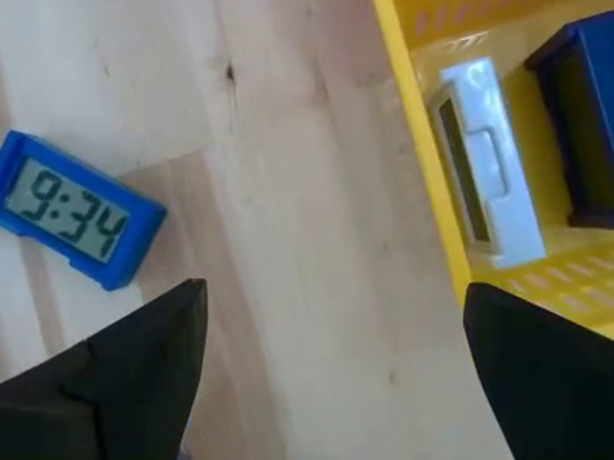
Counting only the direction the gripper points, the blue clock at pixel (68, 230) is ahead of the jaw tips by 7.5 centimetres.
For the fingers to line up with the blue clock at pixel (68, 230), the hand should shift 9.3 centimetres to the left.
